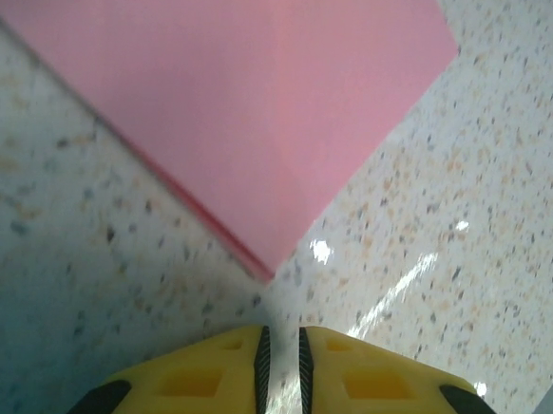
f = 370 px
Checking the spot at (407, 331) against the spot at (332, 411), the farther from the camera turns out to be the spot at (407, 331).
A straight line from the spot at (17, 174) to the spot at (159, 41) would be 3.6cm long.
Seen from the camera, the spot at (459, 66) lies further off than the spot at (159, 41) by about 4.2cm.
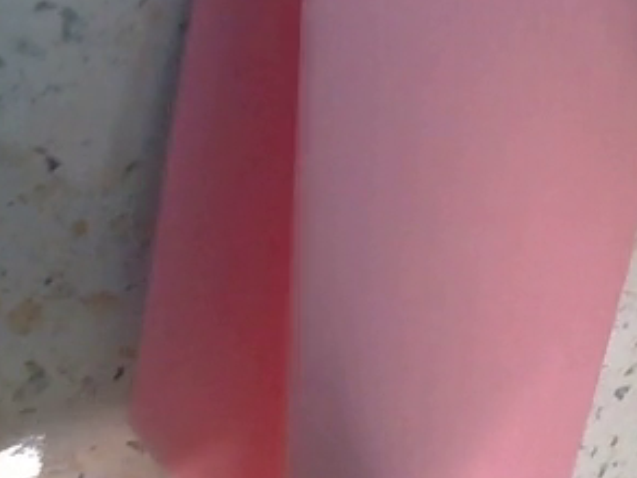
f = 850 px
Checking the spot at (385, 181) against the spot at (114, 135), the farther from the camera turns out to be the spot at (385, 181).
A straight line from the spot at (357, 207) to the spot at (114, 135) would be 3.7cm long.
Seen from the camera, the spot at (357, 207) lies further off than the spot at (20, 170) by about 2.6cm.
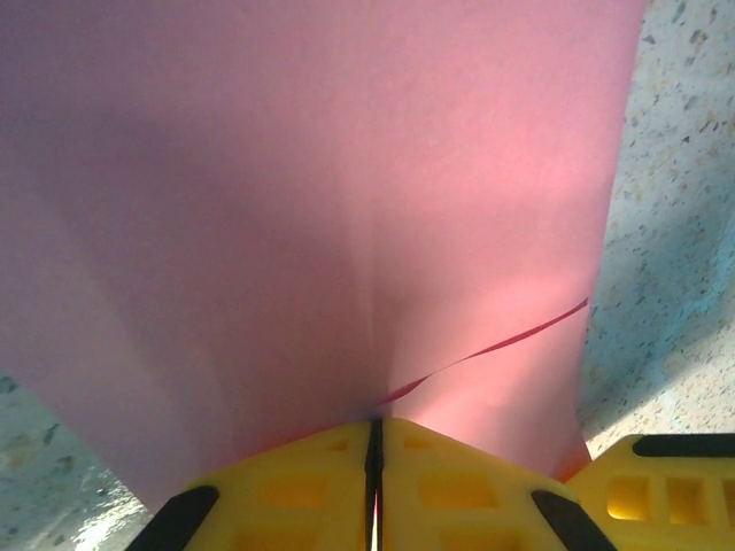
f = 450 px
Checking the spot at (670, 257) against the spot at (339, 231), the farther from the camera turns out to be the spot at (670, 257).
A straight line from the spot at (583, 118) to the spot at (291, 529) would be 8.0cm long.
